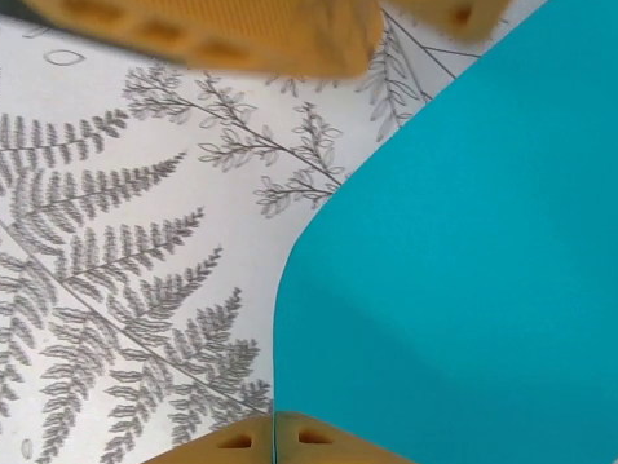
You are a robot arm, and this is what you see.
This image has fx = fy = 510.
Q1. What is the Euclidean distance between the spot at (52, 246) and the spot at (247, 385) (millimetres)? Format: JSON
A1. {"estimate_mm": 70}

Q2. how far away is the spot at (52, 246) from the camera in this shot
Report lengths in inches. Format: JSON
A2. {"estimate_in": 5.7}

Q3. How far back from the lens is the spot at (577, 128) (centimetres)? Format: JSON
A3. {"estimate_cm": 14.1}

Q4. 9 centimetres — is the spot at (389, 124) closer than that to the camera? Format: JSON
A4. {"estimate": false}

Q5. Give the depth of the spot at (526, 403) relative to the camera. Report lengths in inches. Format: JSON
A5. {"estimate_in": 5.1}

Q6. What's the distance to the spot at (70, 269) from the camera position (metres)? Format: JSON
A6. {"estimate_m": 0.143}

